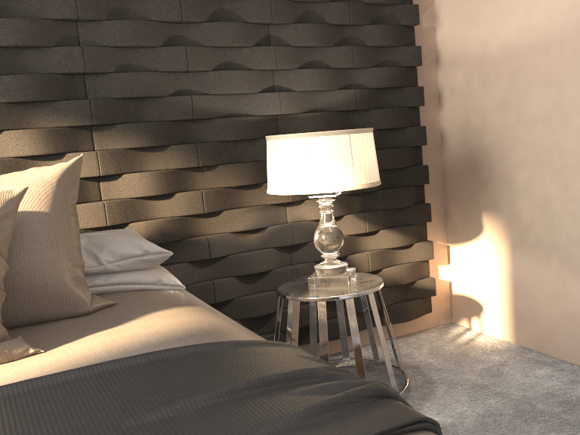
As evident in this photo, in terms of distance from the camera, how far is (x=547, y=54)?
9.04ft

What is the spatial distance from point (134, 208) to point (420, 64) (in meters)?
1.57

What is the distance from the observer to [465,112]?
330 cm

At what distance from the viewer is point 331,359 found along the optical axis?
3.25 meters

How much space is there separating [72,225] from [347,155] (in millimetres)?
989

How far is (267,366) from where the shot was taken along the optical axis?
4.66 feet

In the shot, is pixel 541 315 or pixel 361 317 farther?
pixel 361 317

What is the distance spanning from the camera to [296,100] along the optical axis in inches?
121

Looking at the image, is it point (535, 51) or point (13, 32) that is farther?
point (535, 51)

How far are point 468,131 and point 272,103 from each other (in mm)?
1024

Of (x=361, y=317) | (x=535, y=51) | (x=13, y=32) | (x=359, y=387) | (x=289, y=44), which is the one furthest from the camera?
(x=361, y=317)

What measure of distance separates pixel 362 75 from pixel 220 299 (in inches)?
49.7

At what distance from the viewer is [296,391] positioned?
1263mm

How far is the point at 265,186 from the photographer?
3.03 m

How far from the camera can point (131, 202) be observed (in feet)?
9.17

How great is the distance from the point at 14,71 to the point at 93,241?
739 mm

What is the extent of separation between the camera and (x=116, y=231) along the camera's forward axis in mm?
2482

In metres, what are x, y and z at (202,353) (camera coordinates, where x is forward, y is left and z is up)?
(1.51, 0.19, -0.31)

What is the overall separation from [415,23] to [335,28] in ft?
1.46

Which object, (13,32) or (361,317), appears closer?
(13,32)

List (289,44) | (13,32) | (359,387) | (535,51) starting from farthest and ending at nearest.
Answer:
(289,44)
(535,51)
(13,32)
(359,387)

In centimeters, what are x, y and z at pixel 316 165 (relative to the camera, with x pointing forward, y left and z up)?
(248, -10, 20)

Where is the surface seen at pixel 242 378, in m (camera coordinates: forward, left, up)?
(1.34, 0.10, -0.32)
